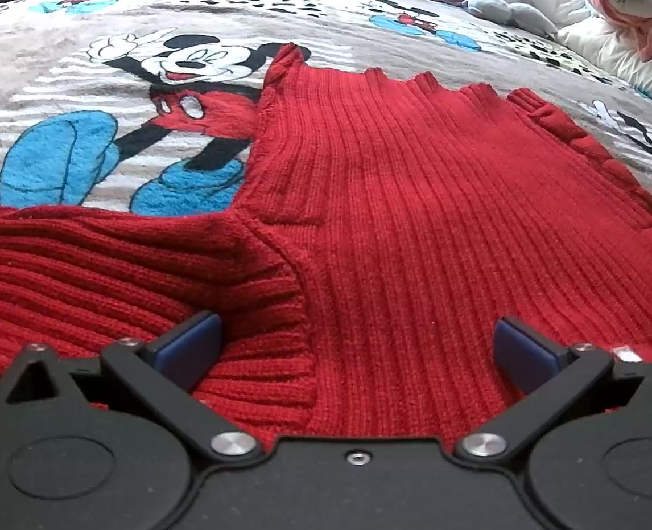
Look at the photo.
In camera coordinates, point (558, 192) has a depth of 24.0 cm.
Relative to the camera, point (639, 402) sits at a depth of 6.4 cm.
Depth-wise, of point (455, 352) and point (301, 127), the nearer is point (455, 352).
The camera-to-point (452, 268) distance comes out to 17.3 cm.
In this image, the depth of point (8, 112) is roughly 23.6 cm.
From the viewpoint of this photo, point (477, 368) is 14.0 cm away.
